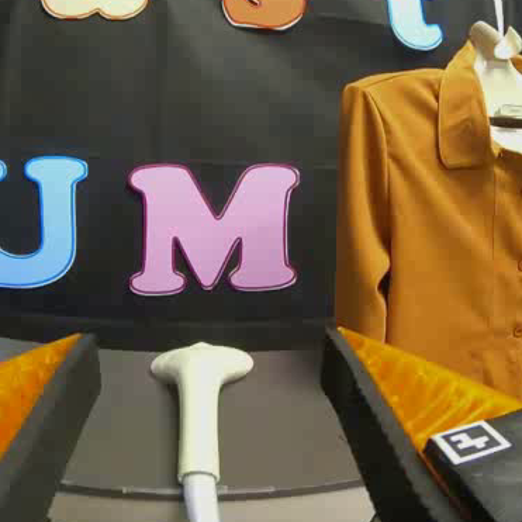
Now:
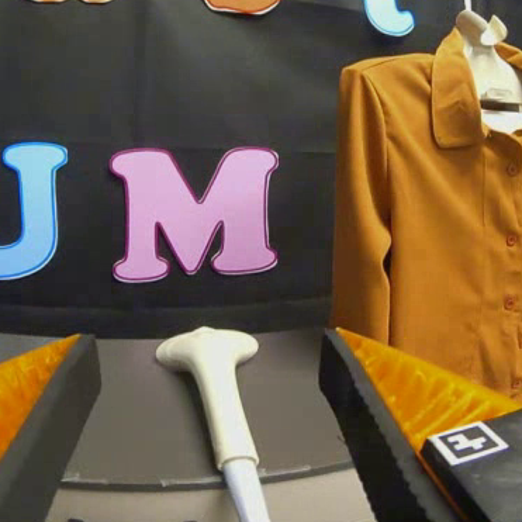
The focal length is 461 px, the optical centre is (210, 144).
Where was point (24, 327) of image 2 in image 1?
[36, 333]
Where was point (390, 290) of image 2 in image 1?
[387, 315]
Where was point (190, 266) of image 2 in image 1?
[207, 281]
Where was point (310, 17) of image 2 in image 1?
[333, 32]
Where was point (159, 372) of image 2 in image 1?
[152, 383]
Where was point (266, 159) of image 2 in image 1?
[287, 176]
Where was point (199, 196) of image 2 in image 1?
[217, 211]
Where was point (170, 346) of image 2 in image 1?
[166, 359]
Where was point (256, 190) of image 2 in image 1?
[276, 207]
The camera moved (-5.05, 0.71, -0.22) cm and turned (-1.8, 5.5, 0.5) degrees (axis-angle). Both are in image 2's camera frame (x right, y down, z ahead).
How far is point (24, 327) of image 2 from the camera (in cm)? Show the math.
In image 1: (36, 333)
Lens distortion: too large to triangulate
Depth: about 84.6 cm
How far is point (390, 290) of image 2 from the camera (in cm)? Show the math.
In image 1: (387, 315)
Lens distortion: too large to triangulate
Depth: about 44.5 cm
